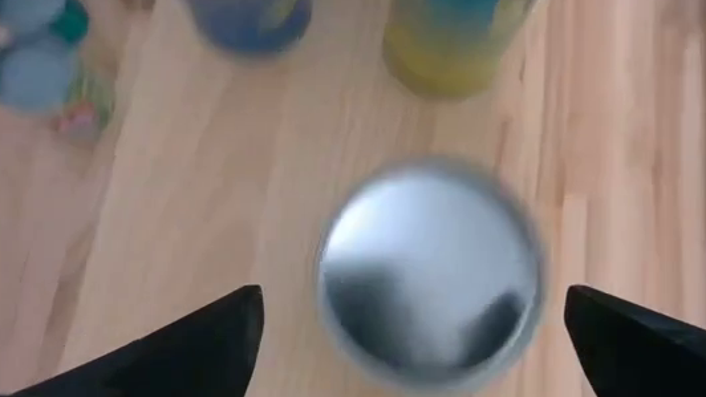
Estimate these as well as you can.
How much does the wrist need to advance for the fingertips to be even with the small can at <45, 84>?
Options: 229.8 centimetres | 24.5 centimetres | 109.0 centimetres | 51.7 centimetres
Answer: 24.5 centimetres
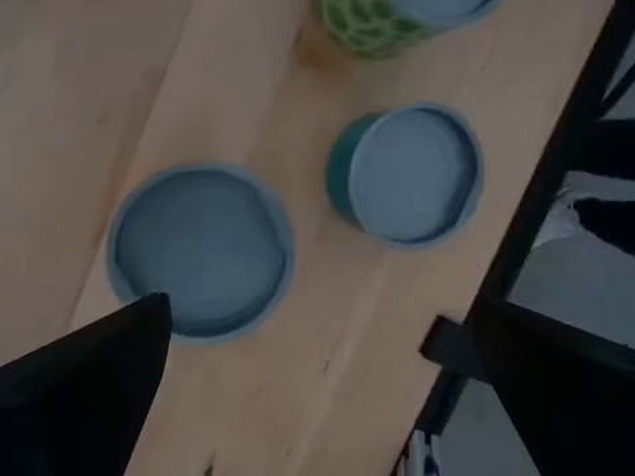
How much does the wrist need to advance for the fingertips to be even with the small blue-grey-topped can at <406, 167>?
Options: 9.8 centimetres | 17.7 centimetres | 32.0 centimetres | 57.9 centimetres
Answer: 9.8 centimetres
